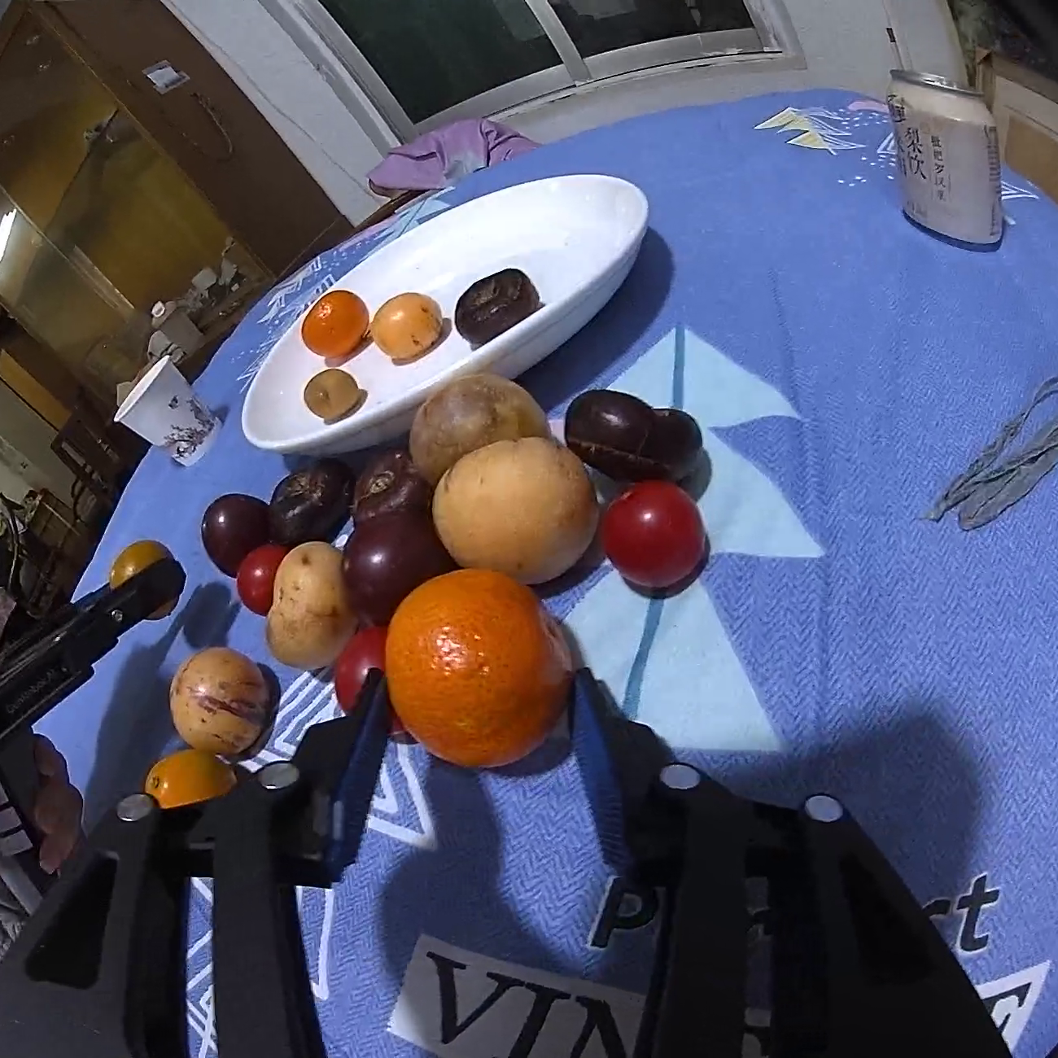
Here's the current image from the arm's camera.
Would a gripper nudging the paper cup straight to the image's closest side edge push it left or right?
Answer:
left
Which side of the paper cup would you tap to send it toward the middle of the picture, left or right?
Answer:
left
